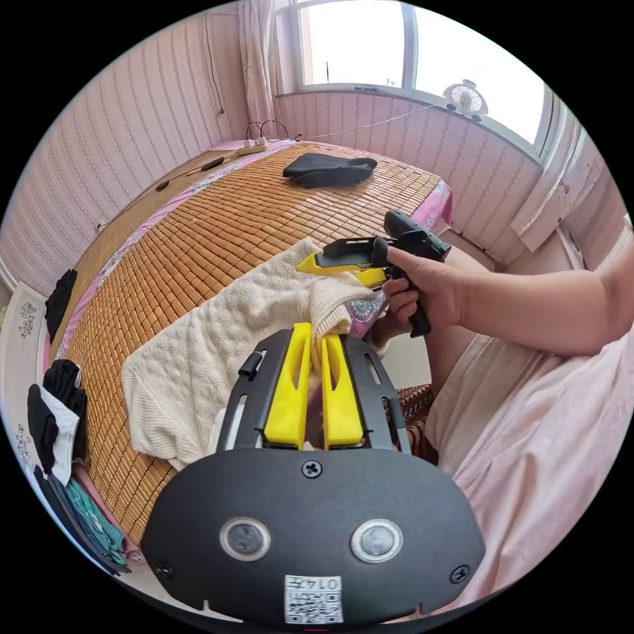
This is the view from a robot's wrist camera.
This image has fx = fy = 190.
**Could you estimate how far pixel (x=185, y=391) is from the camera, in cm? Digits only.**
25.9

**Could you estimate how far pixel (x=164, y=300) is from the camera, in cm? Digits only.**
36.1

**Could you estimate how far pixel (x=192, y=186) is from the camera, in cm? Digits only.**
65.3

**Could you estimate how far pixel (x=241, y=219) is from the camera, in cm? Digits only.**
46.5

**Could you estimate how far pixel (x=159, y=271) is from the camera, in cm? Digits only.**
40.6

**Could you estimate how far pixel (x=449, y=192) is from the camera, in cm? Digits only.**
59.4

